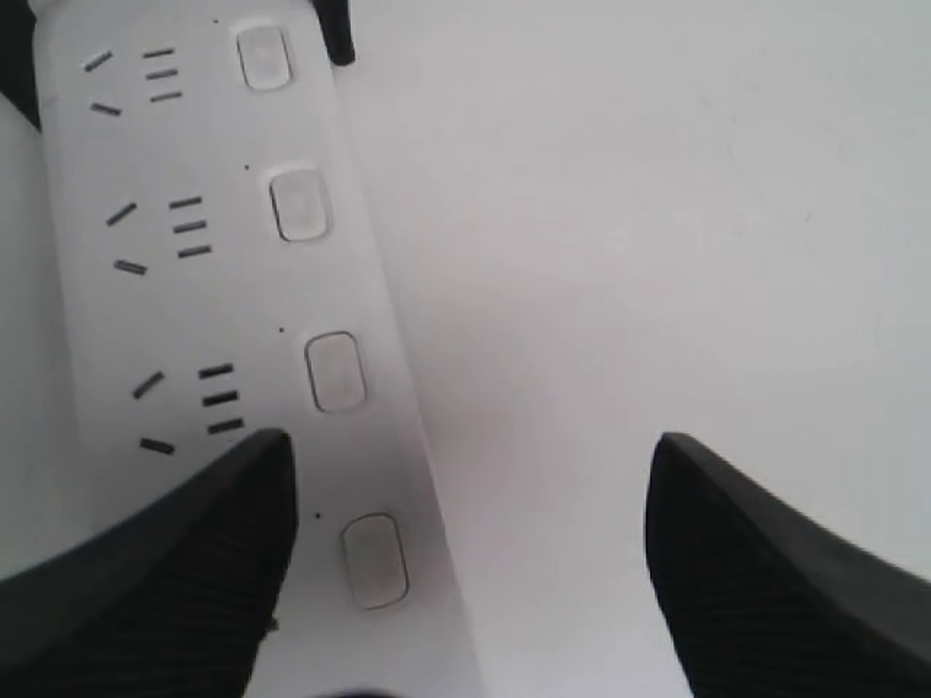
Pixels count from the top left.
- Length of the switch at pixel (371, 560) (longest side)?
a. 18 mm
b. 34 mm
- a.
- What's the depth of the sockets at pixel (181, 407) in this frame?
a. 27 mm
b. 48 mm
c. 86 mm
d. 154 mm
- d.
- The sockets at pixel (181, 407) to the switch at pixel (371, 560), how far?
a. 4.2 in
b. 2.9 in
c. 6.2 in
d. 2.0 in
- d.
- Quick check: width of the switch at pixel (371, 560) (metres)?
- 0.012 m
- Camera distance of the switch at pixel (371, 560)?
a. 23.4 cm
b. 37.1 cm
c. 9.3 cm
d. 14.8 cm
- d.
